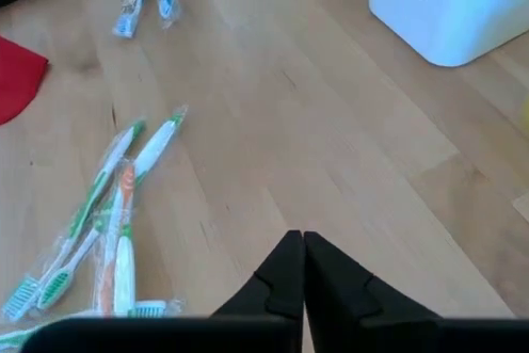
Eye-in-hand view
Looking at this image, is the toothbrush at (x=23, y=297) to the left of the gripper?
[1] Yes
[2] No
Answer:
[1] Yes
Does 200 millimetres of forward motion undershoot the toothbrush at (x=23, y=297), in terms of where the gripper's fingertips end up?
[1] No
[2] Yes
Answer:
[1] No
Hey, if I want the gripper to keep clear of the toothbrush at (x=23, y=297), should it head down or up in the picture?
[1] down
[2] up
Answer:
[2] up
